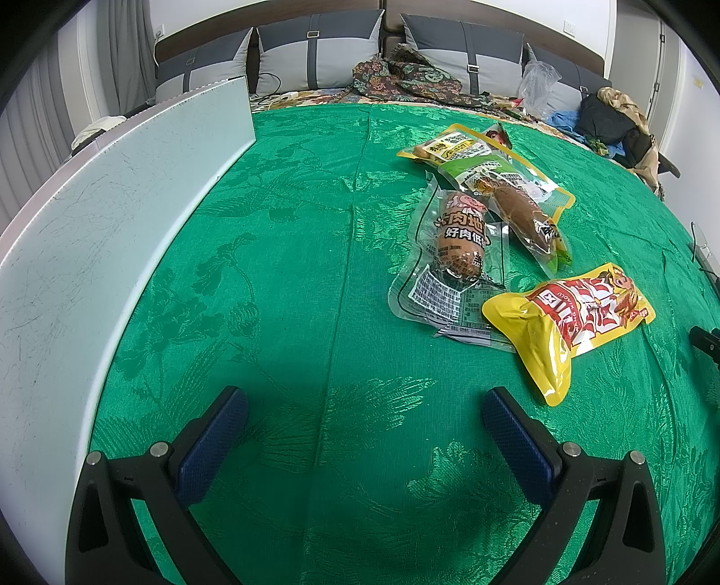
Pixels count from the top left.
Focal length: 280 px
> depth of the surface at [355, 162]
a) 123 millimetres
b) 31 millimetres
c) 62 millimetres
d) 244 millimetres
d
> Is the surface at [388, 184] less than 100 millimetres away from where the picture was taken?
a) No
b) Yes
a
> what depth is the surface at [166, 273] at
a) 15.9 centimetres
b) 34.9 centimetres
a
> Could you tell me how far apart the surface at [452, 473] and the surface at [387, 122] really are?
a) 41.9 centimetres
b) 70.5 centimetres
a
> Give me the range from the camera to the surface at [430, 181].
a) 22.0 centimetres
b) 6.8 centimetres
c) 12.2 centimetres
a
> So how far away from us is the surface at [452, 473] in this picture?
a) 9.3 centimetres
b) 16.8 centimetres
a
